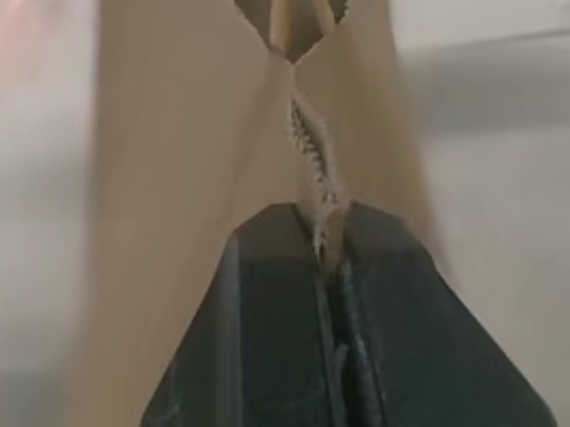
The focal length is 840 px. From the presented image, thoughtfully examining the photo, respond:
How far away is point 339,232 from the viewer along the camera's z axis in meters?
0.08

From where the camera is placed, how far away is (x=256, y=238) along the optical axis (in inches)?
3.12

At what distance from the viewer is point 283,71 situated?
0.10 meters

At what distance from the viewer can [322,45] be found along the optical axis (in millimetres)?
106

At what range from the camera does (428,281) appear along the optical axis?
0.245 feet

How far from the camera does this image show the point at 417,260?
0.08 m

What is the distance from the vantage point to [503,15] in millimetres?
459

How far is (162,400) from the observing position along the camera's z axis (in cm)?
6.6

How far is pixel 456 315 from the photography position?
0.07 m
